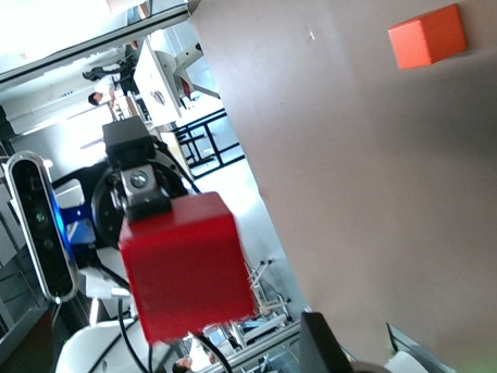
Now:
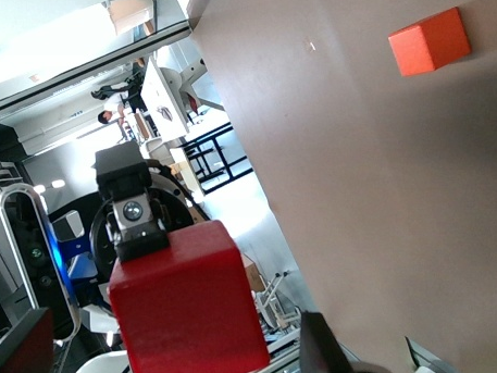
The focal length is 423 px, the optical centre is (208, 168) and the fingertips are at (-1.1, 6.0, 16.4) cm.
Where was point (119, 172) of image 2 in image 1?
[126, 144]
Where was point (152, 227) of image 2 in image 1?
[156, 195]
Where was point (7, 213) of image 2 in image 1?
[14, 179]
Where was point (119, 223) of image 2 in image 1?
[126, 189]
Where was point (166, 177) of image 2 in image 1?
[164, 153]
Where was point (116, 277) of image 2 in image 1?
[126, 235]
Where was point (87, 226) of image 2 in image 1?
[88, 195]
